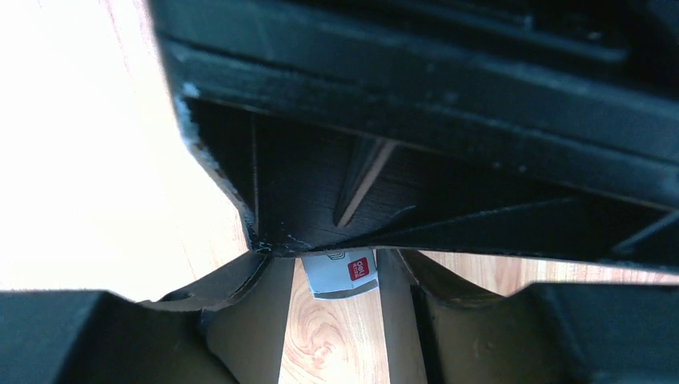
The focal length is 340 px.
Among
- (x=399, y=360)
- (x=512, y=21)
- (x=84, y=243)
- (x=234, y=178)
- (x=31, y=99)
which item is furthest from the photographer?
(x=84, y=243)

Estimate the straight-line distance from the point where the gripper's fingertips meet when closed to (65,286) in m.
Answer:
0.12

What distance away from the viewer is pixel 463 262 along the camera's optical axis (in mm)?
166

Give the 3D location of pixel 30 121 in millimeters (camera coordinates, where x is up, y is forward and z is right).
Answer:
(26, 127, -114)

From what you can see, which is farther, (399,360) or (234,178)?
(399,360)

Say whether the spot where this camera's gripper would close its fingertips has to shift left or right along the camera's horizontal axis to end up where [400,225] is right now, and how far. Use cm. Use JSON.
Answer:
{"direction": "right", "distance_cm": 2.0}

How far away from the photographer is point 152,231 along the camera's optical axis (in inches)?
5.78

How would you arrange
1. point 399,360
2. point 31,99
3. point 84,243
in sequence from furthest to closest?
point 84,243
point 31,99
point 399,360

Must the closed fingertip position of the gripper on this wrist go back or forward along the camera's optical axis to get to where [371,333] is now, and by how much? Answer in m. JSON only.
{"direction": "forward", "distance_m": 0.028}

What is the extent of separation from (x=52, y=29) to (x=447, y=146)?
147mm

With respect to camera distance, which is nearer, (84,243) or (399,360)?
(399,360)

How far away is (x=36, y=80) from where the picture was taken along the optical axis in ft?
0.40

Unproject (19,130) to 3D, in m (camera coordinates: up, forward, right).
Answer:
(0.022, 0.128, -0.119)

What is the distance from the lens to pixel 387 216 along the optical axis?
71 mm

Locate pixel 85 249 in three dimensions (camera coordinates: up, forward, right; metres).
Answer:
(-0.026, 0.147, -0.108)

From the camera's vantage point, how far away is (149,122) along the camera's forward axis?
13.1cm

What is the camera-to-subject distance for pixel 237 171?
2.04 inches

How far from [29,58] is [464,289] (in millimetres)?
159

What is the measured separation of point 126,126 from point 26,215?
2.32 inches

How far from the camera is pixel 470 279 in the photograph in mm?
170

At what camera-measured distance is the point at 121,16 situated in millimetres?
117

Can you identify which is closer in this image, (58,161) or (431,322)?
(431,322)

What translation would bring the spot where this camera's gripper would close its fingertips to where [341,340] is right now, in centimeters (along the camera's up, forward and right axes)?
(-6.0, 2.8, 0.9)

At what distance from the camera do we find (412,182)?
2.29 inches

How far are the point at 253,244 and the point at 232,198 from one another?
0.107ft

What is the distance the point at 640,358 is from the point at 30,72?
17.3cm
